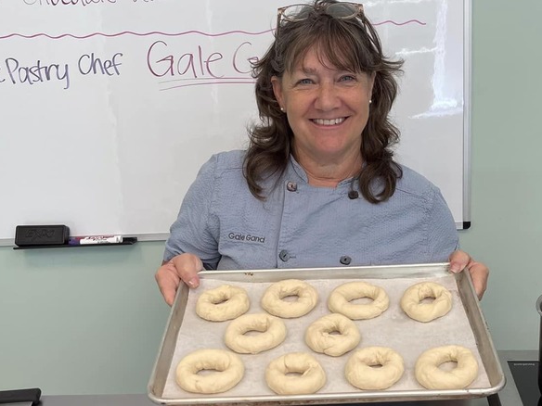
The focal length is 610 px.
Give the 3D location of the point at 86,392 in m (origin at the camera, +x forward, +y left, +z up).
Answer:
(2.35, 0.70, -0.72)

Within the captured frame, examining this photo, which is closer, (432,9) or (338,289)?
(338,289)

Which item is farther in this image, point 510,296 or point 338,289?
point 510,296

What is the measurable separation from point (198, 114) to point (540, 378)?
138 centimetres

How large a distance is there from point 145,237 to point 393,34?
109cm

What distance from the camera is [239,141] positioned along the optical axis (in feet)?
6.84

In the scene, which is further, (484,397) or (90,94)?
(90,94)

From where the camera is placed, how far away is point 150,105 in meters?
2.07

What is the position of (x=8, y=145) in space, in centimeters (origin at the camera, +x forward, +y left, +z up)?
(212, 89, 20)

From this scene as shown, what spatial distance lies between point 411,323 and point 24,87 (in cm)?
150

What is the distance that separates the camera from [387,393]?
103 centimetres

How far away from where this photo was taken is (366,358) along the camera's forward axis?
1212 mm

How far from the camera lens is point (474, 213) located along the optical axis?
82.6 inches

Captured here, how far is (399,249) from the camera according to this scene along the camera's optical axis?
1590 mm

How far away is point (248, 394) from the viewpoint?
1159mm

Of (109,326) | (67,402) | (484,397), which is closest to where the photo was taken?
(484,397)

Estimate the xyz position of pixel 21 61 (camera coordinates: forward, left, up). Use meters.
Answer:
(2.06, 0.82, 0.47)

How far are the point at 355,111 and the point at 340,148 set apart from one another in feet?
0.33

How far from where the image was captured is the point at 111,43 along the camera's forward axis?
2035 mm

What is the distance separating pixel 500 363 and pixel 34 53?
172 cm

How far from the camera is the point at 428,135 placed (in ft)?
6.67

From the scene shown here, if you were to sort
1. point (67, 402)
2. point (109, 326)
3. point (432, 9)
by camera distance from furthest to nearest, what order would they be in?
point (109, 326) > point (432, 9) > point (67, 402)

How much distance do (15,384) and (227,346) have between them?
141 cm
